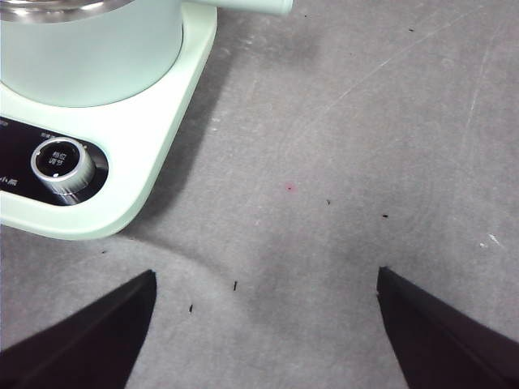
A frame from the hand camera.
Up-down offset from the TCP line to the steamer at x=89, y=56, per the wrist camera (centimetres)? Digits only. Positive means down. -6.9
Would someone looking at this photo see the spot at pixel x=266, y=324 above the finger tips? no
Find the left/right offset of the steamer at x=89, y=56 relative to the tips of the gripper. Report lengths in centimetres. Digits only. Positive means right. -11.2
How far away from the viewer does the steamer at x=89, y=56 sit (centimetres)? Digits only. 23.3
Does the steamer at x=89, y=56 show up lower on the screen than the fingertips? no
